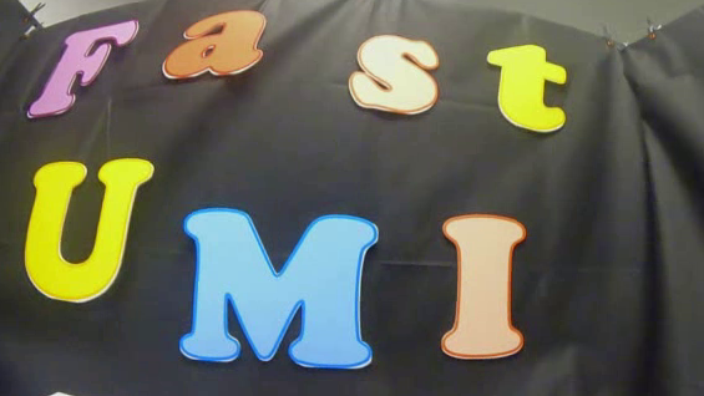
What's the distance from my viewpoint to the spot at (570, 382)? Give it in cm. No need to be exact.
58 centimeters.
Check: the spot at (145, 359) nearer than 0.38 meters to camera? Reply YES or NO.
NO
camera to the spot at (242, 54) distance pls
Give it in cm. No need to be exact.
That's 79 centimeters.
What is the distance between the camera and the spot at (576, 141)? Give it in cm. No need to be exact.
Roughly 76 centimeters.
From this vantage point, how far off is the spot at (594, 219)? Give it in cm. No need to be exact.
That's 69 centimeters.
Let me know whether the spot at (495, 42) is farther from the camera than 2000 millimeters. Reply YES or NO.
NO
